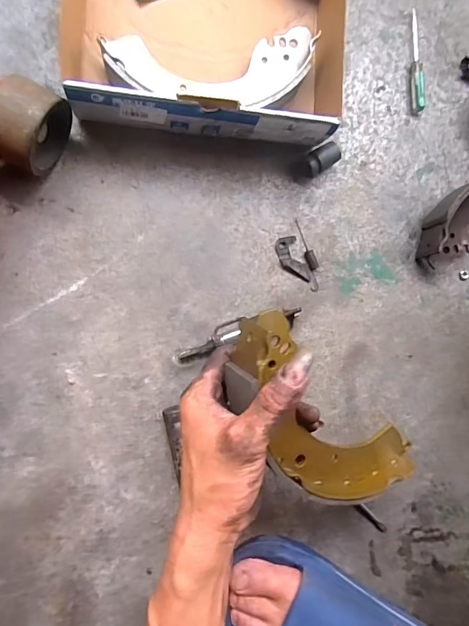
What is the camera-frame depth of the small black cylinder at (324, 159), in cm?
44.8
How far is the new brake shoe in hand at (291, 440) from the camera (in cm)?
33.8
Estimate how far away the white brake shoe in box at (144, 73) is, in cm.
41.6
